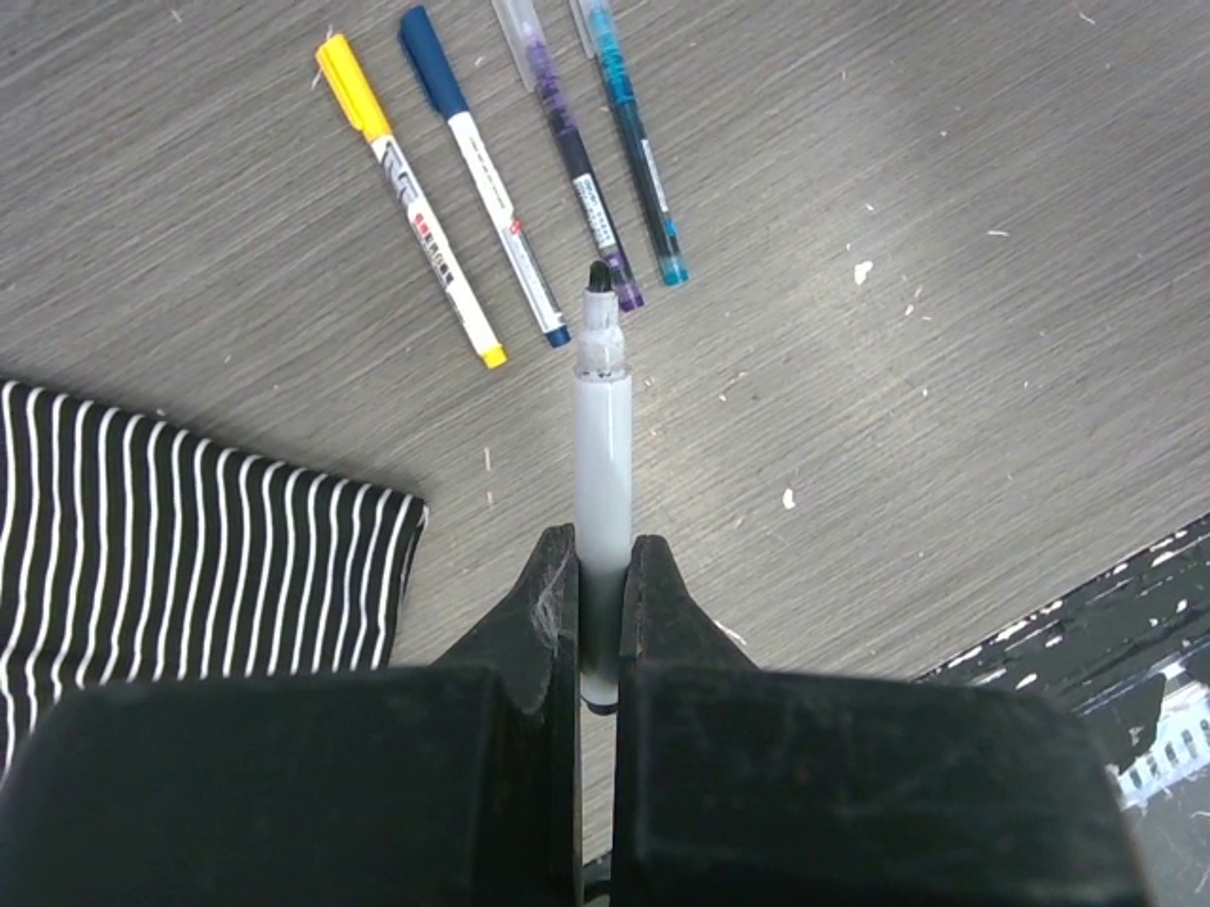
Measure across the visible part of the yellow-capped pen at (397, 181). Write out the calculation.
Physical size ≈ 13.8 cm
Opposite edges: (327, 41), (491, 366)
Size in the image = √((491 - 327)² + (366 - 41)²) = 364 px
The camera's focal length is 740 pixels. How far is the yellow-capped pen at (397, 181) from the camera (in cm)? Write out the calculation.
Distance = focal length × physical size / size in the image = 740 × 13.8 / 364 = 28.1 cm
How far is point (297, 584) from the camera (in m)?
0.32
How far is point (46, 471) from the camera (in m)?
0.30
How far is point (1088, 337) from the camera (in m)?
0.34
